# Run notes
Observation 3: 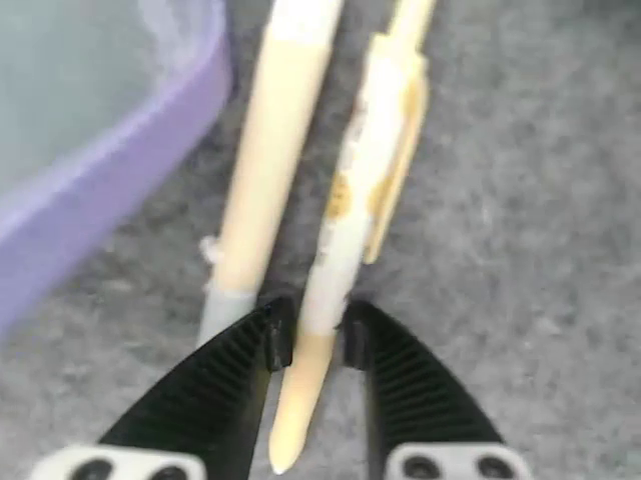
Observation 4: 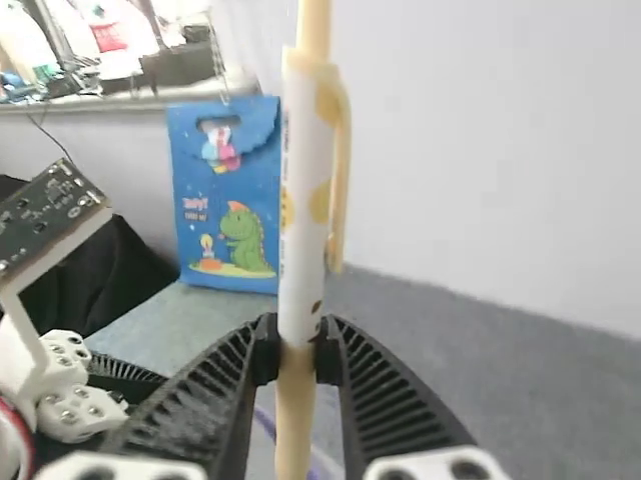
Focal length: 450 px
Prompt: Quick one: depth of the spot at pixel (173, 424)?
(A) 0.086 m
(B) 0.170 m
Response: (A) 0.086 m

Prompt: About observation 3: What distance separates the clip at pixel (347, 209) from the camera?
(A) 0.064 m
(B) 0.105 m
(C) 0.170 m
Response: (B) 0.105 m

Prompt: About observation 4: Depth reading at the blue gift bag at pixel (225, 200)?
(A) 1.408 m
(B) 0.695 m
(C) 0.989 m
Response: (B) 0.695 m

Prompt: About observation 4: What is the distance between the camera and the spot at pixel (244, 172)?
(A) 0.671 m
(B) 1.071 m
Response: (A) 0.671 m

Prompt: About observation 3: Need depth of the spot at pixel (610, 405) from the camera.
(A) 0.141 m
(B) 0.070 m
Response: (A) 0.141 m

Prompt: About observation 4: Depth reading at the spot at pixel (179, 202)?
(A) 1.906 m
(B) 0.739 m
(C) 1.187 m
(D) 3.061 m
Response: (B) 0.739 m

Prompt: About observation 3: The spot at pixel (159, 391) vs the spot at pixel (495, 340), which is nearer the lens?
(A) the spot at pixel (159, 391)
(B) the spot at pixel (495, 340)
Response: (A) the spot at pixel (159, 391)

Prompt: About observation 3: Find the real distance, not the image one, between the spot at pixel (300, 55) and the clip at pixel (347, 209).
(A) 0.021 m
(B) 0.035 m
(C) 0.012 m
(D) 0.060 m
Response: (B) 0.035 m

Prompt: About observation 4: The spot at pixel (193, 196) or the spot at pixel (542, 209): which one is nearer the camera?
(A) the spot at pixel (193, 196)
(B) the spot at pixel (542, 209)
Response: (B) the spot at pixel (542, 209)

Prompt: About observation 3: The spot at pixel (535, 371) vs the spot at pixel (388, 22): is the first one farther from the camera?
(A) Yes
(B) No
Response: (A) Yes

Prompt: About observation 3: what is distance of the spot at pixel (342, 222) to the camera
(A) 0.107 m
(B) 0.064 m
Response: (A) 0.107 m

